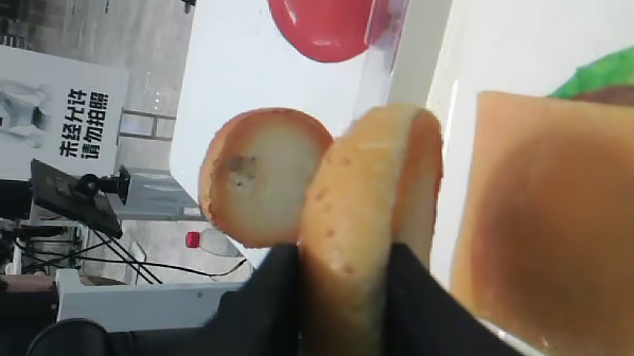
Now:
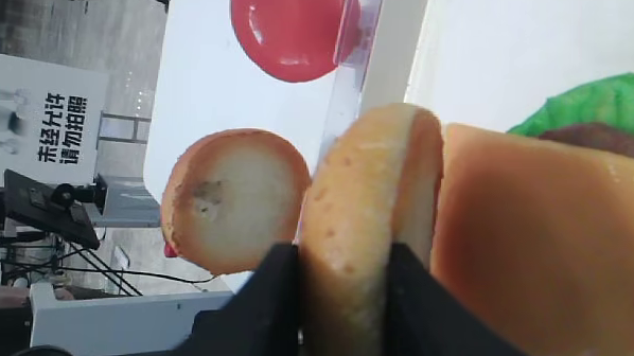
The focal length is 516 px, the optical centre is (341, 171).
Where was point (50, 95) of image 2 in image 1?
[72, 91]
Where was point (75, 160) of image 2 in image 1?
[96, 155]
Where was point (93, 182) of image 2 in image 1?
[116, 174]
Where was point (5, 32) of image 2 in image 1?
[27, 31]
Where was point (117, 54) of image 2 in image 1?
[136, 53]
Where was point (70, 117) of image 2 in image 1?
[91, 112]
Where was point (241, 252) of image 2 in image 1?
[273, 227]
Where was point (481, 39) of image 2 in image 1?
[511, 17]
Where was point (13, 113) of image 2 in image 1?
[36, 108]
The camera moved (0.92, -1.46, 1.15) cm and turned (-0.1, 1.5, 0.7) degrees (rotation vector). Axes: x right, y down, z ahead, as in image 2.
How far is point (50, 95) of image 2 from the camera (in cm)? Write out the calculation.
Match in image 1: (72, 91)
Lens distortion: small
Without the rotation = (72, 91) rotated by (0.1, -1.5, -0.7) degrees = (54, 92)
Shift in x = 54 - 50 = 4 px, too small to triangulate
Depth ~ 262.5 cm
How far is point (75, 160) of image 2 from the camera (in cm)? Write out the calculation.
Match in image 1: (96, 155)
Lens distortion: small
Without the rotation = (96, 155) rotated by (0.1, -1.5, -0.7) degrees = (79, 157)
Shift in x = 79 - 75 = 4 px, too small to triangulate
Depth ~ 273.8 cm
